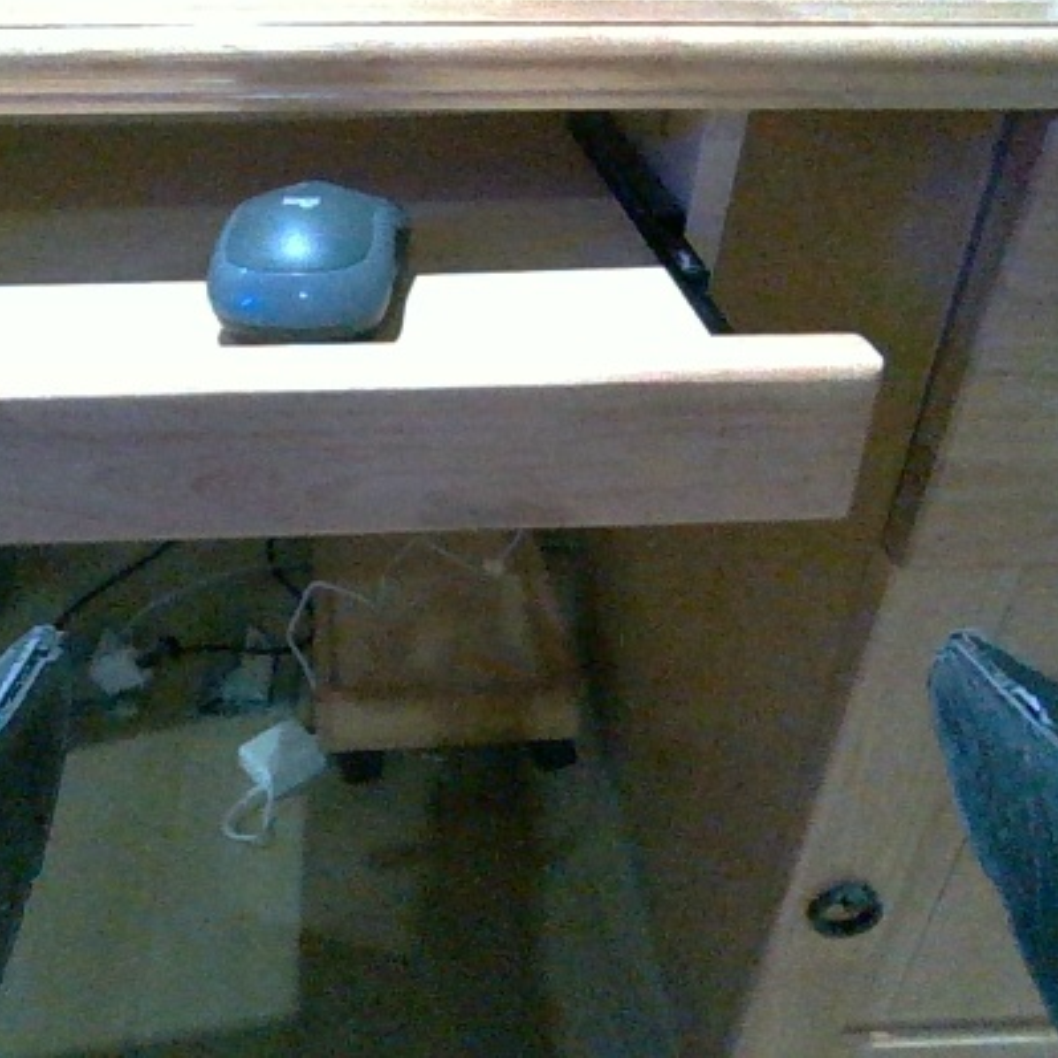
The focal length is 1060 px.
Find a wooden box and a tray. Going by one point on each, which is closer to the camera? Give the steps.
Wooden box: pixel (433, 661), depth ≈ 96.9 cm
Tray: pixel (218, 422), depth ≈ 24.8 cm
Comparison: 24.8 < 96.9
Answer: tray
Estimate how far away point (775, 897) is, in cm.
59.4
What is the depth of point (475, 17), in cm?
34.1
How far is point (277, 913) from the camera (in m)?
0.885
